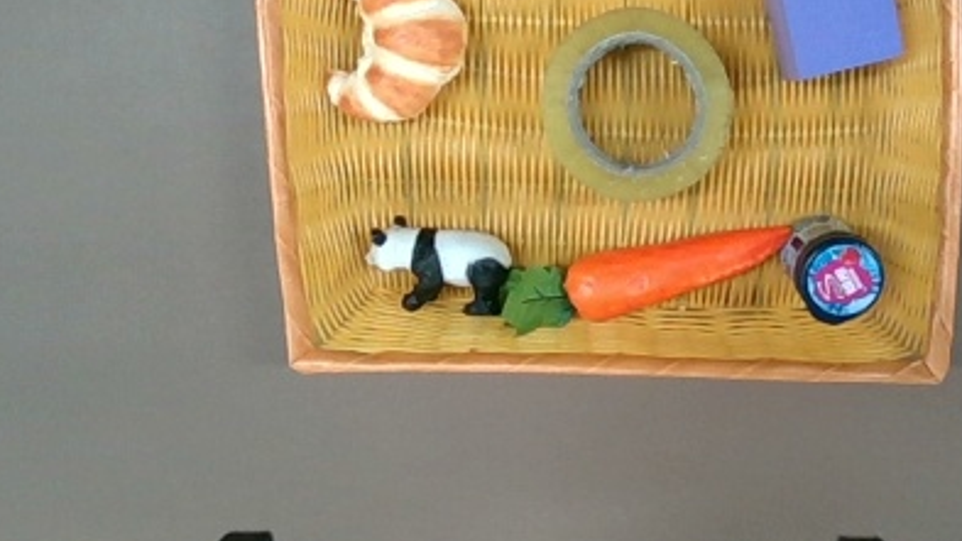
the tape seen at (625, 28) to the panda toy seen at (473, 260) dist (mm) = 168
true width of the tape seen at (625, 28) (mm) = 109
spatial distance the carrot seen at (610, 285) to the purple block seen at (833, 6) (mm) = 209
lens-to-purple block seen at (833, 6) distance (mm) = 526
